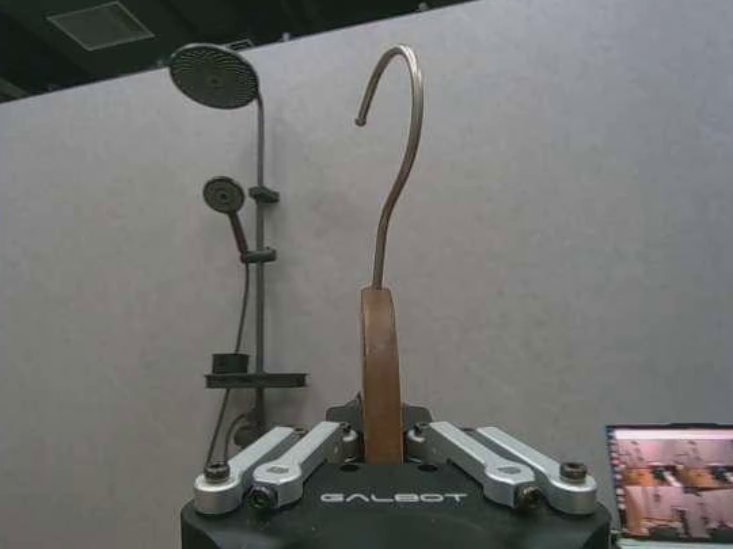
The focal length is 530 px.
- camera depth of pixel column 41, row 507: 1.7 metres
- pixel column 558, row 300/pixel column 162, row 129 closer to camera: pixel column 558, row 300
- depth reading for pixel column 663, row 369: 1.3 metres
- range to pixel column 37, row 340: 1.8 metres
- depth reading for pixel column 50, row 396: 1.7 metres
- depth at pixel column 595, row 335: 1.3 metres
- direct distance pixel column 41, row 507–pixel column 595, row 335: 1.8 metres
